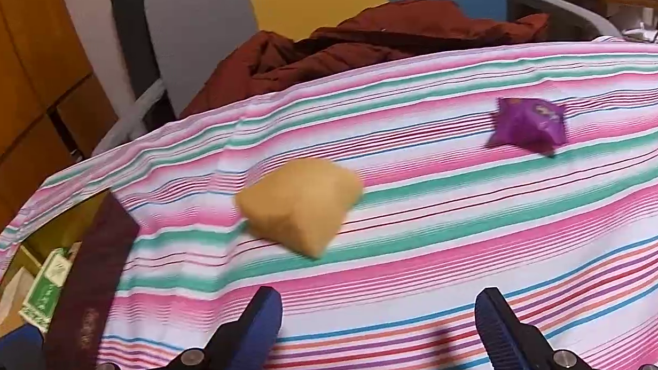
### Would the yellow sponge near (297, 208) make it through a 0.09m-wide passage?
yep

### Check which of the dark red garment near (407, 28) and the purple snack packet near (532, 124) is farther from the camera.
the dark red garment

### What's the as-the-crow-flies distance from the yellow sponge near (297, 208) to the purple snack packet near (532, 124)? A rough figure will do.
0.18m

